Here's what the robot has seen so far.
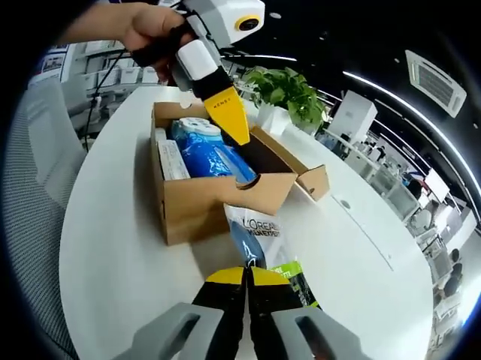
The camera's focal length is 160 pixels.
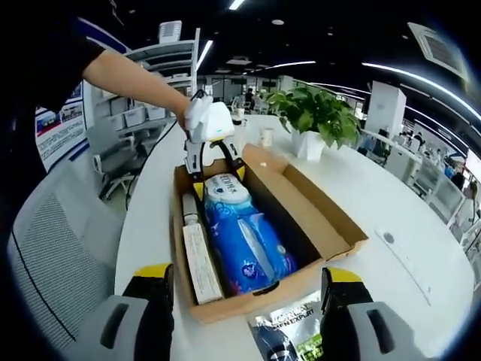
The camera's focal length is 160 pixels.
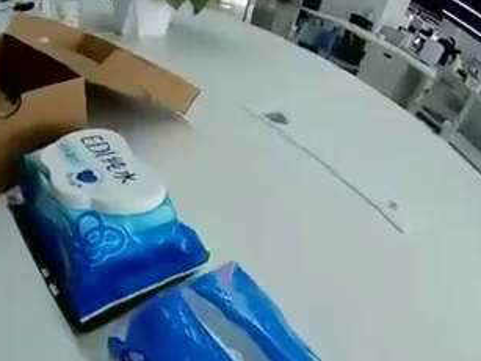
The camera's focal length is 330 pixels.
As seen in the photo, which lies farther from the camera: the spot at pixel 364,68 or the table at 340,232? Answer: The spot at pixel 364,68
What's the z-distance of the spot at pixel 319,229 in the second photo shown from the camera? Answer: 28.9 centimetres
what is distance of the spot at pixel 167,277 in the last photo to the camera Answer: 20.3 centimetres
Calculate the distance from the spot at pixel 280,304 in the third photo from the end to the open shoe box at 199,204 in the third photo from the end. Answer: 10.2 centimetres
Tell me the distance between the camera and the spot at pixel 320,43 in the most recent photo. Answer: 417.0 centimetres
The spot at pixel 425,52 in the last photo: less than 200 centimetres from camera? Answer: No
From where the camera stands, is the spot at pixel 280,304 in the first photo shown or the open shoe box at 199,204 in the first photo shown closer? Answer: The spot at pixel 280,304 in the first photo shown
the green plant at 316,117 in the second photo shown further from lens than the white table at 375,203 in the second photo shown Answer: Yes
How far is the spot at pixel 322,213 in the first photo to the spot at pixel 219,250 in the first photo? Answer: 24.1 centimetres
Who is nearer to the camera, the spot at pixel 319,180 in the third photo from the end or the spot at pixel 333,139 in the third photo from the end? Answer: The spot at pixel 319,180 in the third photo from the end
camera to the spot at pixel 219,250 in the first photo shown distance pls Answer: 17.5 centimetres
